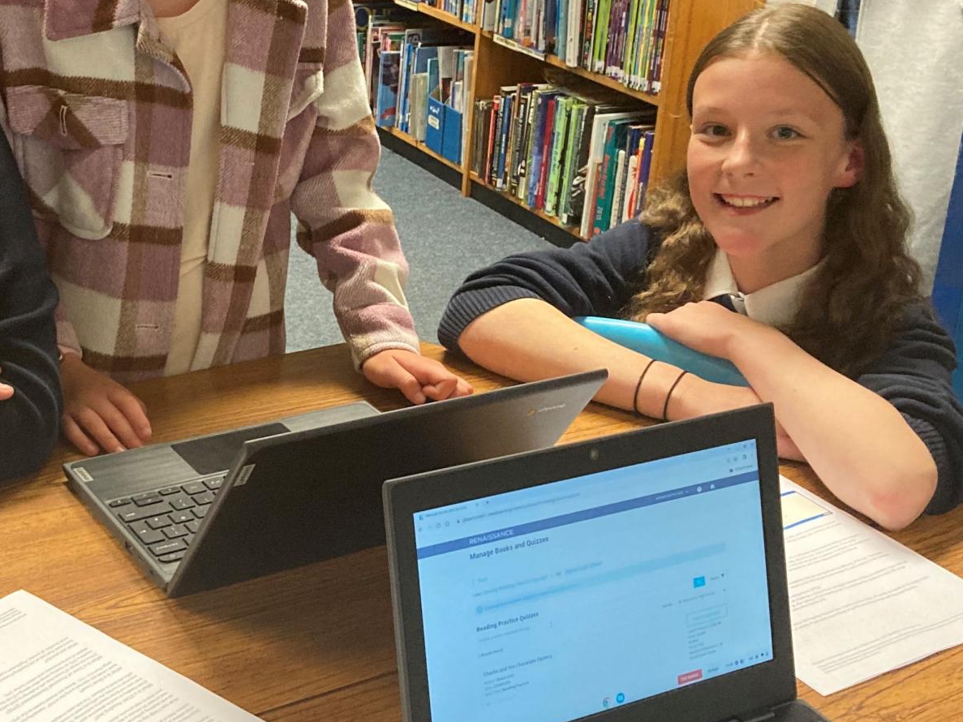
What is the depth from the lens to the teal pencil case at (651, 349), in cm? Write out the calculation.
Edge pixels: (589, 316), (747, 383)
True span parallel to the image plane ≈ 17.8 cm
Span in the image = √((747 - 589)² + (383 - 316)²) = 172 px
Focal length ≈ 1400 px
Distance from the camera = focal length × true span / span in the image = 1400 × 17.8 / 172 = 144.9 cm
